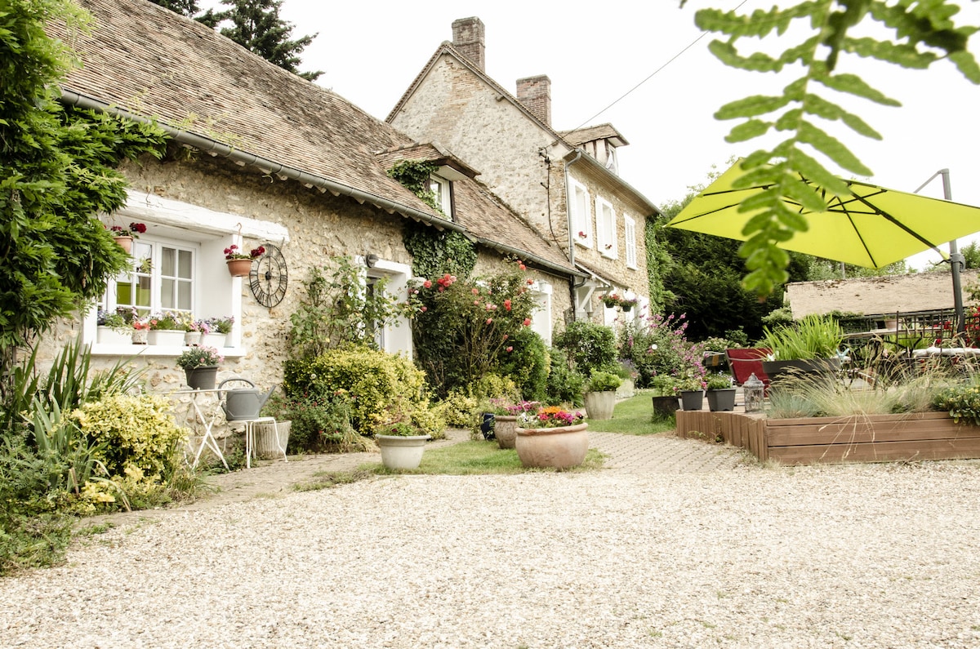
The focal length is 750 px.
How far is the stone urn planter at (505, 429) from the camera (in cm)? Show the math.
Edges: (505, 415), (505, 448)
True size ≈ 36.1 cm
Apparent size = 448 − 415 = 33 px
Depth = focal length × true size ÷ apparent size = 750 × 36.1 ÷ 33 = 820.5 cm
